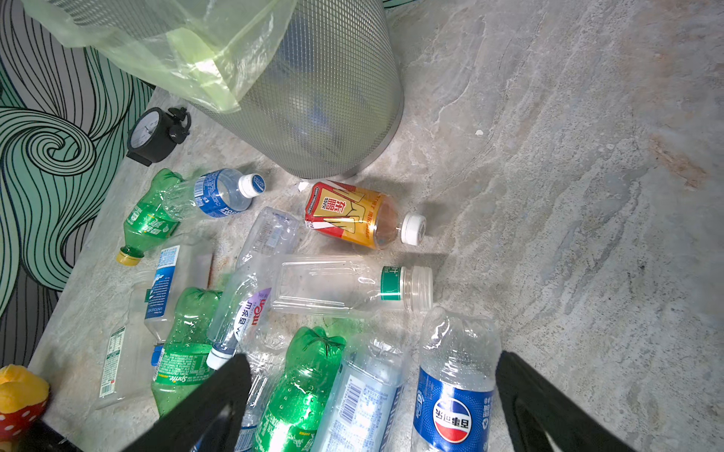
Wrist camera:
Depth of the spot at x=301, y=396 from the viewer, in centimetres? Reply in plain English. The spot at x=301, y=396 lies at roughly 22.7 cm from the camera.
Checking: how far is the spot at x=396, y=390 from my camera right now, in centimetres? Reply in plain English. From the viewpoint of this photo, the spot at x=396, y=390 is 21.1 cm away.
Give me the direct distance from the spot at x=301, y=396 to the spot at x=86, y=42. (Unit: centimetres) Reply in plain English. The segment joining the spot at x=301, y=396 and the spot at x=86, y=42 has a length of 28.3 cm.
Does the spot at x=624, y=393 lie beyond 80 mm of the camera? Yes.
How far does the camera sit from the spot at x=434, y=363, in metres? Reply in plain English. Relative to the camera, the spot at x=434, y=363 sits at a depth of 0.195 m.
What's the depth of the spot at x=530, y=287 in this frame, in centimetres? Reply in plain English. The camera is separated from the spot at x=530, y=287 by 23.7 cm.
